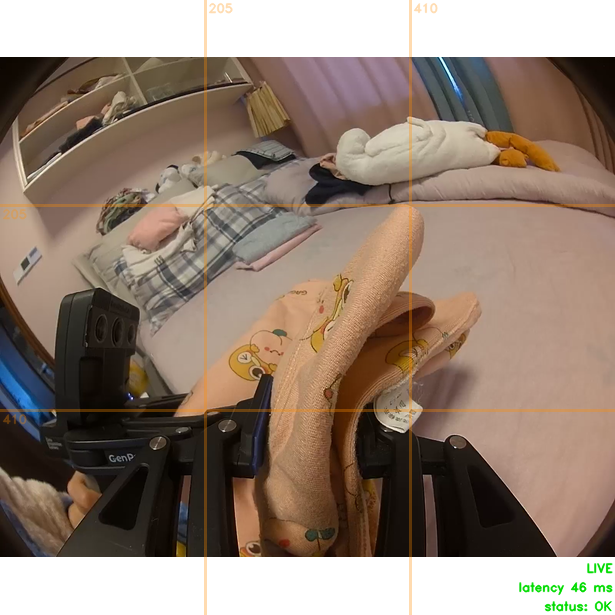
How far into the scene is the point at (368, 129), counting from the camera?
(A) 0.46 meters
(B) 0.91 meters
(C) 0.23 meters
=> (B) 0.91 meters
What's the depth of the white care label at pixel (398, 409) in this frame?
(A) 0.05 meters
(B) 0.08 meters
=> (B) 0.08 meters
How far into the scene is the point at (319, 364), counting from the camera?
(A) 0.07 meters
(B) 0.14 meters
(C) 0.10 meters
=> (A) 0.07 meters
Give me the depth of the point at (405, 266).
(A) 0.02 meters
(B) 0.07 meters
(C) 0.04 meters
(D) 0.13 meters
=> (B) 0.07 meters
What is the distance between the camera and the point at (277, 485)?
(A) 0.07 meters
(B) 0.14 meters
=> (A) 0.07 meters
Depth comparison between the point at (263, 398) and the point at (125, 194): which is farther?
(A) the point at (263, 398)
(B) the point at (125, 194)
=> (B) the point at (125, 194)
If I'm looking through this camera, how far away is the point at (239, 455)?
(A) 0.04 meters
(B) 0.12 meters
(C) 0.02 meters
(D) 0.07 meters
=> (D) 0.07 meters
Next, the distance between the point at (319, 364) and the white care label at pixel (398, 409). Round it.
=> 0.04 meters
